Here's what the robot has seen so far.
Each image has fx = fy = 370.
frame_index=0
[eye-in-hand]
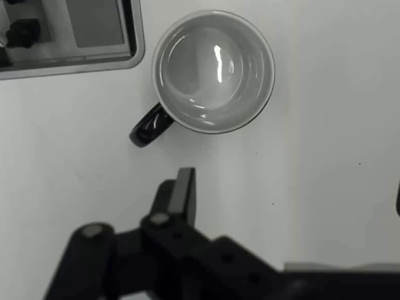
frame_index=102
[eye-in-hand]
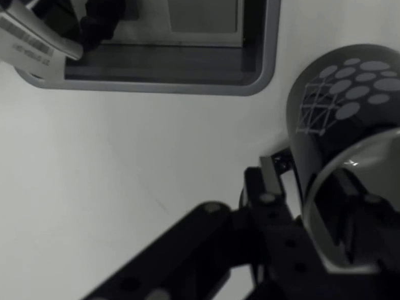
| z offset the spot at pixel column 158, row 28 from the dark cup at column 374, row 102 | 8.2cm |
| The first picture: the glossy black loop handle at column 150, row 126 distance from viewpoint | 26.1cm |
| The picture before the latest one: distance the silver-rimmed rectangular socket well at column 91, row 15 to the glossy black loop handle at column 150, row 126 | 13.7cm |
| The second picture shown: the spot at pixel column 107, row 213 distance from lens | 29.8cm |
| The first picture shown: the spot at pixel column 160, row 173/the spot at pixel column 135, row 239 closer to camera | the spot at pixel column 135, row 239 |
